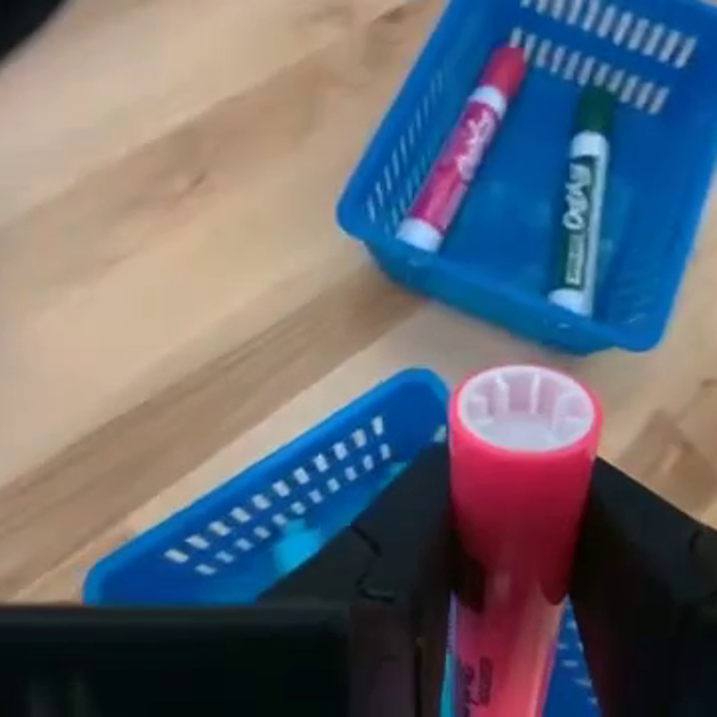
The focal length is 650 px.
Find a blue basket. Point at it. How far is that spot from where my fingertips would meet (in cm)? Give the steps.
Where the fingertips would meet: pixel (510, 477), depth ≈ 11.0 cm
Blue basket: pixel (656, 48), depth ≈ 27.3 cm
Ahead = object depth - fingertip depth = 27.3 - 11.0 = 16.3 cm
Right of the fingertips ≈ 7.8 cm
Down from the fingertips ≈ -15.4 cm
Straight-line distance = sqrt(ahead^2 + right^2 + down^2) = sqrt(16.3^2 + 7.8^2 + (-15.4)^2) = 23.7 cm
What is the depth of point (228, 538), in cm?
19.5
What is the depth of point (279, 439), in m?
0.240
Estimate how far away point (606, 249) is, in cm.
27.5
